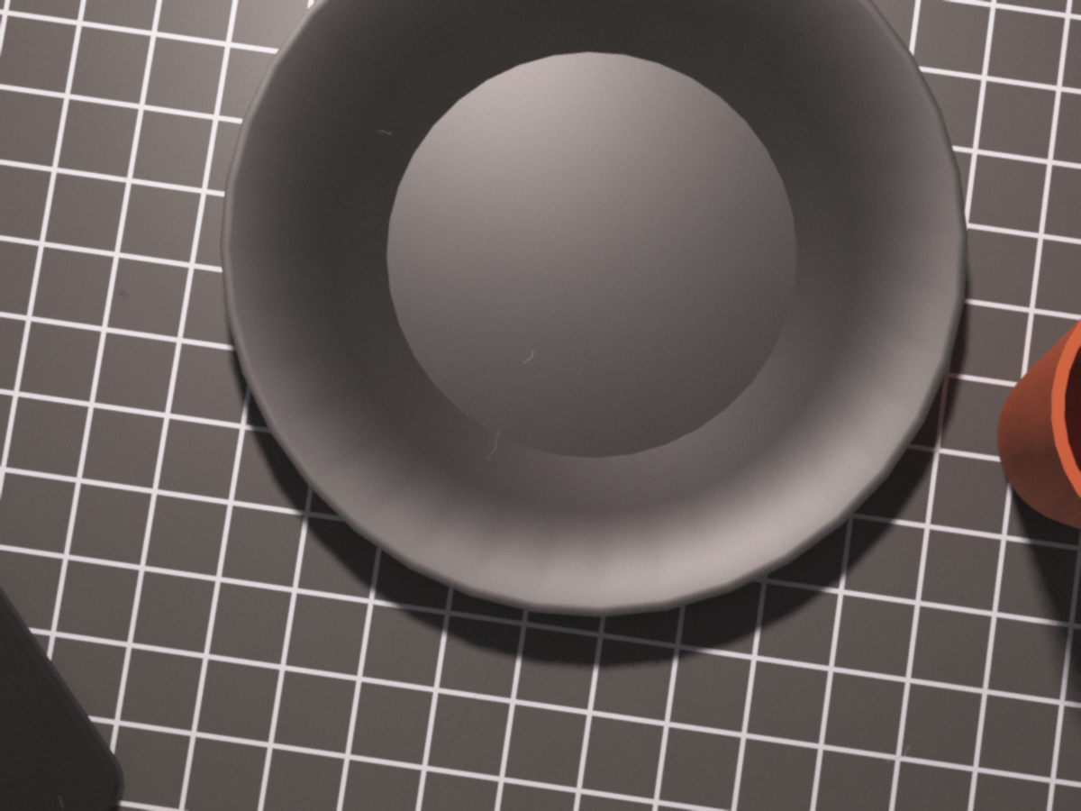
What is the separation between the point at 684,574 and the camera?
0.485 m

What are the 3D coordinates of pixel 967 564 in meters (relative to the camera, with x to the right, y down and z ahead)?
(0.119, 0.044, 0.506)

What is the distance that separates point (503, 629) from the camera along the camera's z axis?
0.504 m

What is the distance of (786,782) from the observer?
0.501 m

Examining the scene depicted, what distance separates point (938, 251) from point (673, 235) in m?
0.073

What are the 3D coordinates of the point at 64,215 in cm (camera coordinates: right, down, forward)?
(-13.5, -5.4, 51.5)

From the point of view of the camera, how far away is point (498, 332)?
19.99 inches

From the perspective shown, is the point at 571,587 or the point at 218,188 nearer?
the point at 571,587

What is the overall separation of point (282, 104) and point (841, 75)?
154mm

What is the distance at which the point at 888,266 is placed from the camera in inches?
19.63

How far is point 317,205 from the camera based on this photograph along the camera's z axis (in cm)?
50.2

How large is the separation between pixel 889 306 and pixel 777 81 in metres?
0.071

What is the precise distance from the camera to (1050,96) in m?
0.518

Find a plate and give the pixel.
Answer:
[594,283]

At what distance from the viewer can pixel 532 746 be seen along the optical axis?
0.502m

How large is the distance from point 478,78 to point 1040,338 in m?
0.174
